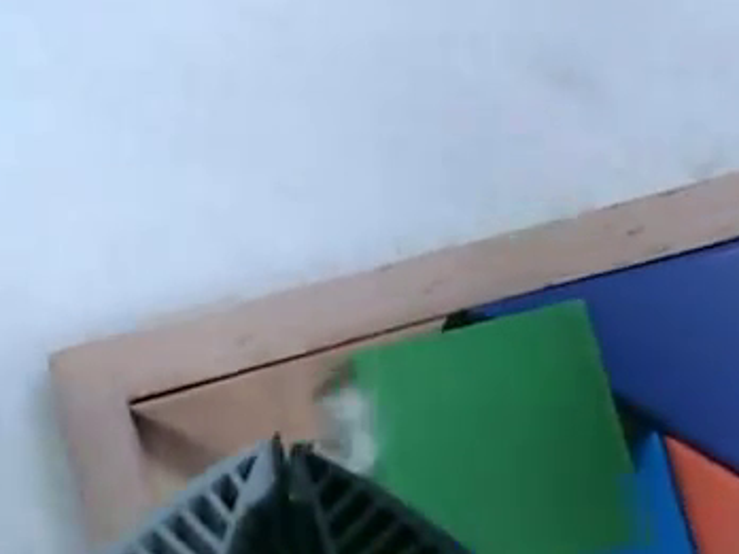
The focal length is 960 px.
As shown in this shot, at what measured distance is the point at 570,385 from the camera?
0.448ft

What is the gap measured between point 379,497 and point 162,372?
0.046m

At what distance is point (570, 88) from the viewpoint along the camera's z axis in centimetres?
16.1

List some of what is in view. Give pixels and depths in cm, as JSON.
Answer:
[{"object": "green square", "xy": [510, 434], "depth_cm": 13.5}, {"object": "wooden tray", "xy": [96, 410], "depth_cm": 14.0}, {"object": "dark blue triangle", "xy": [712, 355], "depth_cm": 14.5}]

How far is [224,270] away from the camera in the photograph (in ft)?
0.501

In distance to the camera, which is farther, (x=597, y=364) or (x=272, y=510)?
(x=597, y=364)

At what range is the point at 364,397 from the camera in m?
0.137

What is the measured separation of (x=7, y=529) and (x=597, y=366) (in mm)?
92

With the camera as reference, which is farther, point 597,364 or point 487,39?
point 487,39

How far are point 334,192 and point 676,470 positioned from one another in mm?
67

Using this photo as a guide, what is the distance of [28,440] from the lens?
0.480ft

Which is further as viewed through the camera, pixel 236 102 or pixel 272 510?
pixel 236 102

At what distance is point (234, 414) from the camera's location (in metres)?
0.141

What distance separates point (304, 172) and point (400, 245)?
0.064ft

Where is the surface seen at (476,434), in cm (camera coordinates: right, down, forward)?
(1.5, 2.2, 13.4)

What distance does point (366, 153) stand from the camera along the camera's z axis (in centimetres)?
15.7

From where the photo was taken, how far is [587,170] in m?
0.159

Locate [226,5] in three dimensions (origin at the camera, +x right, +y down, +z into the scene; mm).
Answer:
(-24, -45, 160)
